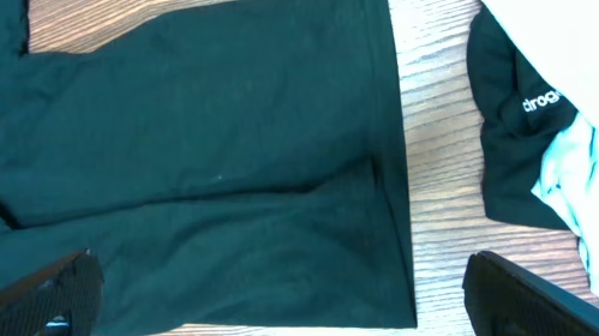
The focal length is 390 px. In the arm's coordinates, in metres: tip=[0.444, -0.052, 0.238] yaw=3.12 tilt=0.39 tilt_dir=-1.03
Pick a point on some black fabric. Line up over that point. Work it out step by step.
Black fabric: pixel (527, 112)
Going straight down, the gripper lands at: (345, 143)
Error right in the image ≈ 0.131 m
Error up in the image ≈ 0.030 m
Image right, in the arm's axes = (cos(yaw), sin(yaw)) = (cos(3.12), sin(3.12)) = (-1.000, 0.022)
Image up, in the arm's axes = (-sin(yaw), cos(yaw)) = (-0.022, -1.000)
Move = error right × image right + error up × image up = 0.131 × (-1.000, 0.022) + 0.030 × (-0.022, -1.000) = (-0.132, -0.027) m
Target = tip + move = (0.444, -0.052) + (-0.132, -0.027) = (0.312, -0.079) m
Distance to move = √((-0.132)² + (-0.027)²) = 0.135 m
Lined up before the move (within 0.02 m)? 0.135 ≥ 0.02, so no
